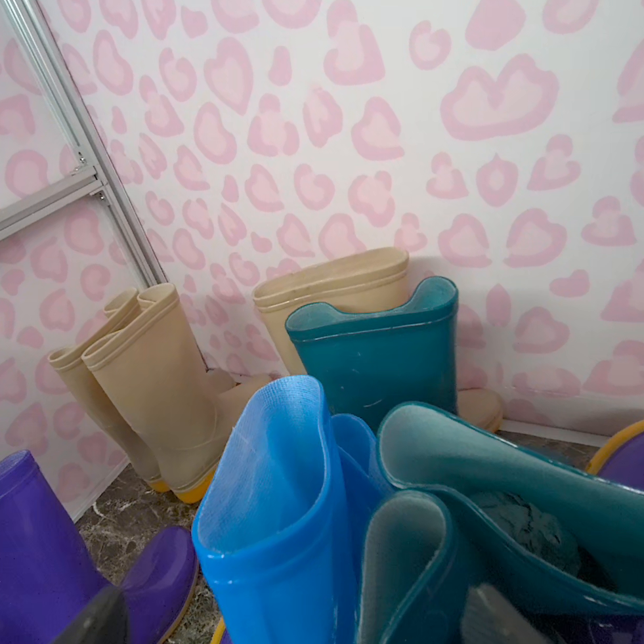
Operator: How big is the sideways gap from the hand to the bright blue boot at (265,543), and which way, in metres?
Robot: Left 0.011 metres
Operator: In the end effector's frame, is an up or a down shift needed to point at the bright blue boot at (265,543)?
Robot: Down
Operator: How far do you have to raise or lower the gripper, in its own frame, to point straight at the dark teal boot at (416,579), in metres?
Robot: Down 0.071 metres
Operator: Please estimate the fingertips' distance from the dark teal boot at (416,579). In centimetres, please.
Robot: ~10.8 centimetres
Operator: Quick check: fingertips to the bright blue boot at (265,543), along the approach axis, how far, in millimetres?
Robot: ~54 millimetres
